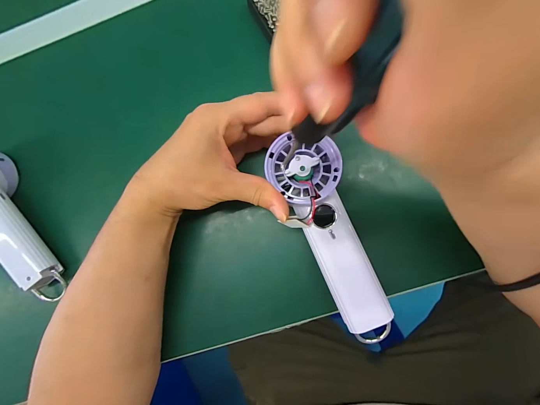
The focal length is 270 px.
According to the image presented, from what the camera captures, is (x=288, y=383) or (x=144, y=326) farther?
(x=288, y=383)

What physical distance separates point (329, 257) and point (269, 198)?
7.3 centimetres

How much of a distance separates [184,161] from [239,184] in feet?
0.148

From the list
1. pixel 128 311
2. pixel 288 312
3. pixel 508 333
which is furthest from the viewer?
pixel 508 333

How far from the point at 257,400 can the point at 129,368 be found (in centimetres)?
28.3

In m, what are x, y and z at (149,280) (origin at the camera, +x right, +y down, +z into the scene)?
(-0.105, 0.068, 0.232)

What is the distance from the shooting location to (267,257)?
10.83 inches

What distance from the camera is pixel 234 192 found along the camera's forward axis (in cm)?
21.4

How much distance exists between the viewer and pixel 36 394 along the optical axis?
211 millimetres

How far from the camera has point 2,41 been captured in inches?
12.59

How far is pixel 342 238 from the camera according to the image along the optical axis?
22.6 cm

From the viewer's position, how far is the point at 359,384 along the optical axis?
392mm

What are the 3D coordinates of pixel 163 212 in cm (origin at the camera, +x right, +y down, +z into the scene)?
(-9.1, 0.8, 22.7)

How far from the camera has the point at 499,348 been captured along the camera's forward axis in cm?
38.7

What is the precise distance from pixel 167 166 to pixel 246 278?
0.462ft

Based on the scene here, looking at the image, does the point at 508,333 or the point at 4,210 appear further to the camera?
the point at 508,333

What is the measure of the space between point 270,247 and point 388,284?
0.399 ft

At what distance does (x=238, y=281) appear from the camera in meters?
0.281

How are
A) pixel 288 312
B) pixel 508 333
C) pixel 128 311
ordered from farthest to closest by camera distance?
pixel 508 333, pixel 288 312, pixel 128 311

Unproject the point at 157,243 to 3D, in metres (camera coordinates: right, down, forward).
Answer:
(-0.098, 0.036, 0.232)

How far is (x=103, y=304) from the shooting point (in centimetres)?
21.1

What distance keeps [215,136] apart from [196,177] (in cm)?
3.4
